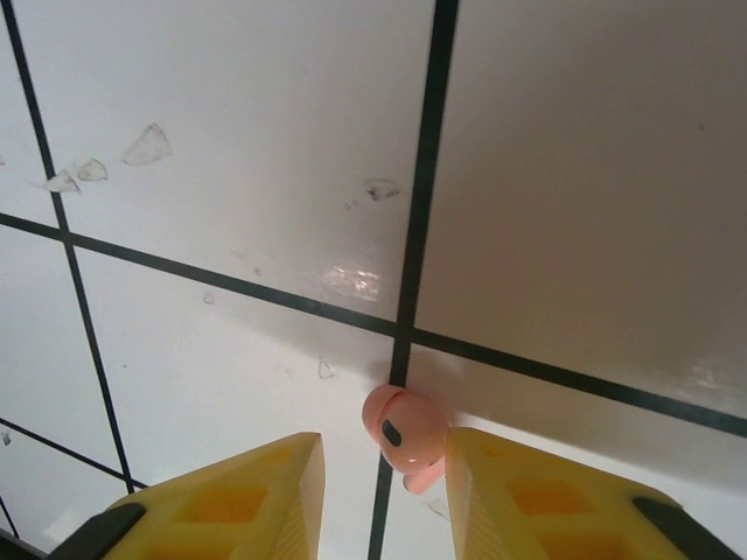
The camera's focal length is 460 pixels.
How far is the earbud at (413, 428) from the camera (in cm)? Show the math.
Actual size ≈ 1.8 cm
Endpoints: (381, 453), (444, 406)
Apparent size = √((444 - 381)² + (453 - 406)²) = 79 px
Distance = focal length · actual size / apparent size = 460 · 1.8 / 79 = 10.5 cm
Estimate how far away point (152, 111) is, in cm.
10.0
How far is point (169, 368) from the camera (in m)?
0.136
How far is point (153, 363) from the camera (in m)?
0.138
